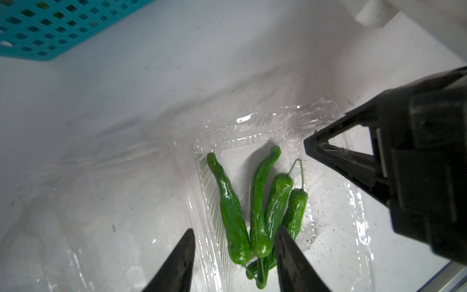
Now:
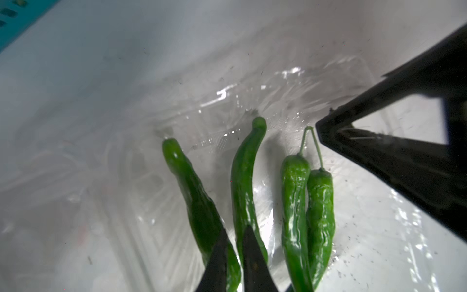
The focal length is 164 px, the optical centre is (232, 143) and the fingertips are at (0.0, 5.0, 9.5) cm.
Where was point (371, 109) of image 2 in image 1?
[338, 132]
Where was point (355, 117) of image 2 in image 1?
[329, 136]
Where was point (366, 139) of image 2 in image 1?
[334, 151]
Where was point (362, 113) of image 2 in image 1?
[333, 134]
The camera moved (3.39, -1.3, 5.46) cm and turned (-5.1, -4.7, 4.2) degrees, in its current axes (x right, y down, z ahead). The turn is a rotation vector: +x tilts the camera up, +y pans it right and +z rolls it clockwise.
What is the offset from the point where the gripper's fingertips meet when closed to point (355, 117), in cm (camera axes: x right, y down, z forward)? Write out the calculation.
Match in image 1: (329, 136)
Lens distortion: small
Without the rotation = (329, 136) rotated by (5.1, 4.7, -4.2) degrees = (348, 112)
Disparity in x = 348 - 355 = -7 px, too small to triangulate
Estimated depth ≈ 8.4 cm
Right of the camera = (x - centre x) * depth / focal length = (355 - 232) * 8.4 / 164 = 6.3 cm
Down from the camera = (y - centre y) * depth / focal length = (117 - 143) * 8.4 / 164 = -1.3 cm
Offset = (right, down, depth) - fingertips = (6.3, -1.3, 8.4) - (0.0, 5.0, 9.5) = (6.3, -6.3, -1.1) cm
Between the fingers? no
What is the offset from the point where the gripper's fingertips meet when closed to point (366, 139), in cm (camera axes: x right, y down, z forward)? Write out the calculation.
Match in image 1: (334, 151)
Lens distortion: small
Without the rotation = (334, 151) rotated by (5.1, 4.7, -4.2) degrees = (354, 128)
Disparity in x = 354 - 366 = -12 px
Pixels from centre = 354 - 232 = 122 px
Depth = (focal length * move right - pixels from centre * move ahead) / disparity = (164 * 3.39 - 122 * 5.46) / (-12) = (555.96 - 666.12) / (-12) = -110.16 / (-12) = 9.2 cm
Right of the camera = (x - centre x) * depth / focal length = (366 - 232) * 9.2 / 164 = 7.5 cm
Down from the camera = (y - centre y) * depth / focal length = (139 - 143) * 9.2 / 164 = -0.2 cm
Offset = (right, down, depth) - fingertips = (7.5, -0.2, 9.2) - (0.0, 5.0, 9.5) = (7.5, -5.2, -0.3) cm
Between the fingers? no
